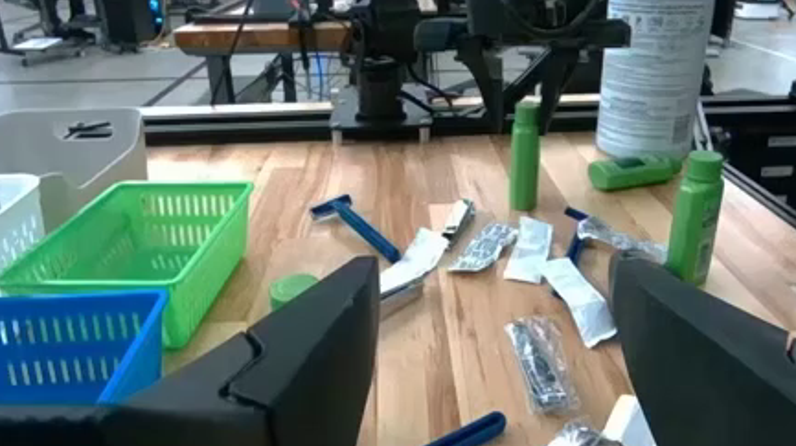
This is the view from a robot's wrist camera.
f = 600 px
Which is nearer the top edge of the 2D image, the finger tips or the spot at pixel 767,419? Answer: The finger tips
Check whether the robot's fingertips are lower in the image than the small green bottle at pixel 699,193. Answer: Yep
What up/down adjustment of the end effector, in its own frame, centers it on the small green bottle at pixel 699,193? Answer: 0.081 meters down
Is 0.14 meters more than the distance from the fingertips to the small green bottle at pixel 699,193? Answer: Nope
